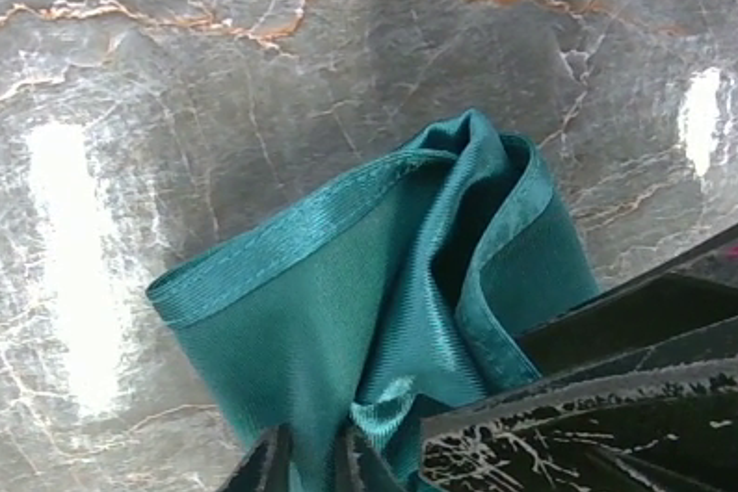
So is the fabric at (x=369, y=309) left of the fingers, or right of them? right
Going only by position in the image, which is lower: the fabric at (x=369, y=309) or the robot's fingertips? the robot's fingertips
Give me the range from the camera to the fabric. 14.1 centimeters
